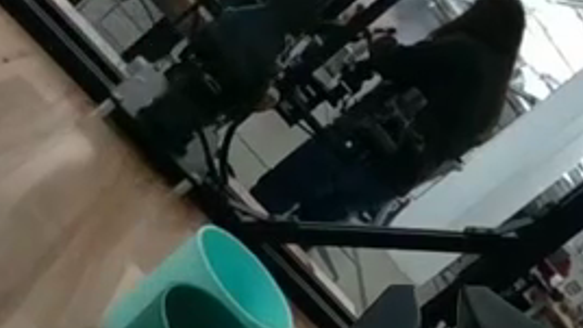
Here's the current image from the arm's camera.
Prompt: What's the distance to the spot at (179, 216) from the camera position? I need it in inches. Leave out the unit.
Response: 27.5

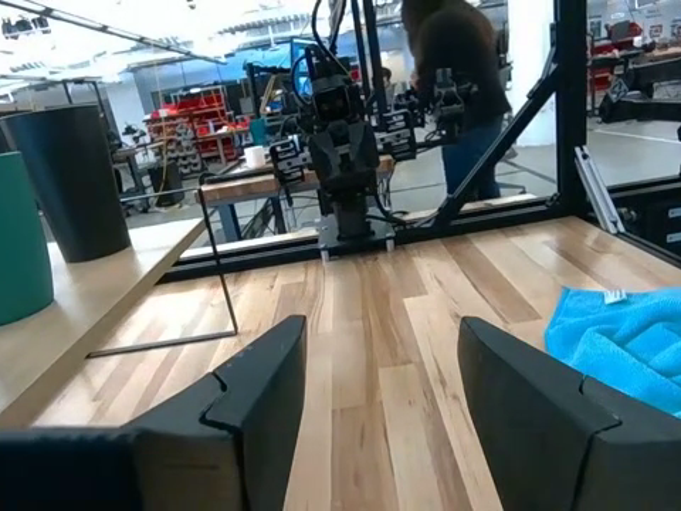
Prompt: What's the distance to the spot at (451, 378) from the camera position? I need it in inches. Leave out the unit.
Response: 15.8

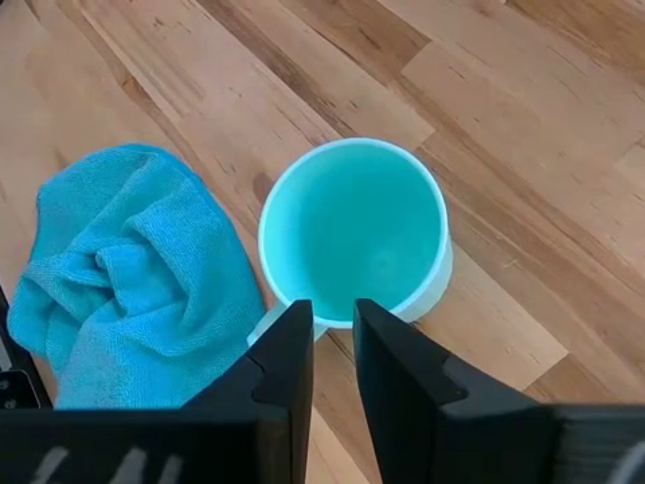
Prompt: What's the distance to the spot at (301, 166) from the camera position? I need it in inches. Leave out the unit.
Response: 8.3

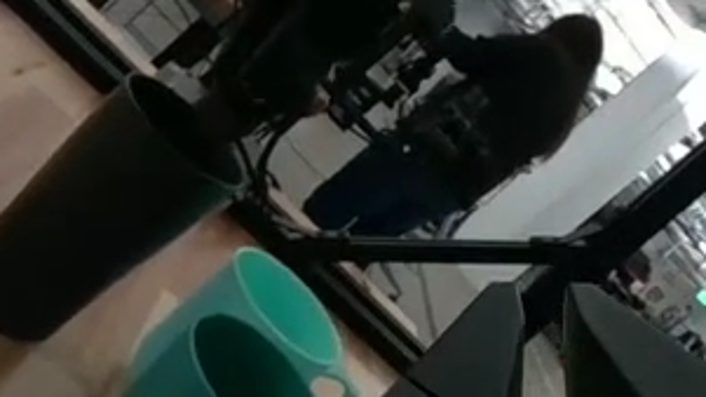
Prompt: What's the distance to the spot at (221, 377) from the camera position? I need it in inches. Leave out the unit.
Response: 14.3

